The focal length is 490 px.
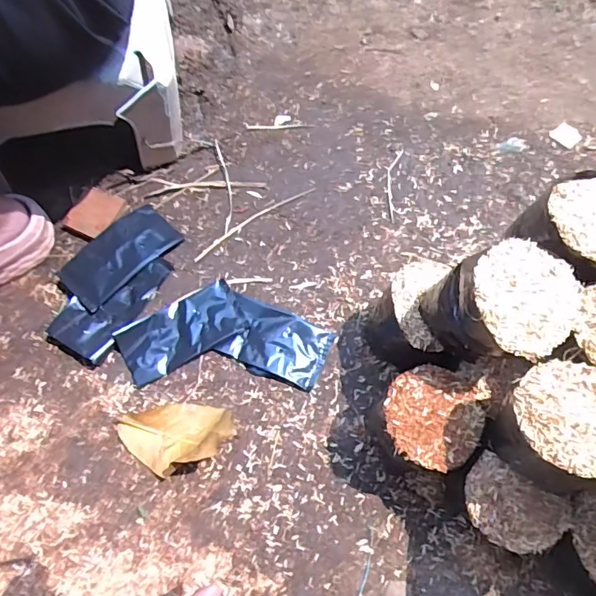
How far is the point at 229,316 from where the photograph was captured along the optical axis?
0.610 metres

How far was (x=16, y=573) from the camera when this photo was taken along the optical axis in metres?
0.528

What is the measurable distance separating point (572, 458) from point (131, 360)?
1.525ft

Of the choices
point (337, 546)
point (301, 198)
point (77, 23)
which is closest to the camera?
point (77, 23)

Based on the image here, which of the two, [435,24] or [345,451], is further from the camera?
[435,24]

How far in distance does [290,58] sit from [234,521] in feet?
2.042

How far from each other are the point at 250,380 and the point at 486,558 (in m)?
0.320

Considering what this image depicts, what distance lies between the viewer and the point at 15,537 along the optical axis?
0.538 metres

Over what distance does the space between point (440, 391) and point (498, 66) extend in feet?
1.712

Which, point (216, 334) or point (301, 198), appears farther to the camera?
point (301, 198)

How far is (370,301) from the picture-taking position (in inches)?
24.32

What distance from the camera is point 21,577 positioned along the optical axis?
0.526 metres

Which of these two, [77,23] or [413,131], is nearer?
[77,23]

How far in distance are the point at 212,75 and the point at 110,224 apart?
264 millimetres

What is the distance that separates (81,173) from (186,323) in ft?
0.790

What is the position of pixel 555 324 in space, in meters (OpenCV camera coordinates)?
(0.211, 0.022, 0.404)

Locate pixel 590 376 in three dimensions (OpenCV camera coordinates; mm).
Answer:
(227, 61, 384)

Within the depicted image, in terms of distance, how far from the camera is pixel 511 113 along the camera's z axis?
0.702 metres

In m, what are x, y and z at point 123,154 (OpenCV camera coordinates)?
(-0.229, -0.189, 0.649)

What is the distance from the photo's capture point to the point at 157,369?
596 millimetres

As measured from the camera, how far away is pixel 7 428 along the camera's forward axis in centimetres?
57.6

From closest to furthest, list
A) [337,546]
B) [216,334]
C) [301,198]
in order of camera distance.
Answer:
[337,546] → [216,334] → [301,198]

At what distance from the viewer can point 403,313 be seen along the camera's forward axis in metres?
0.501
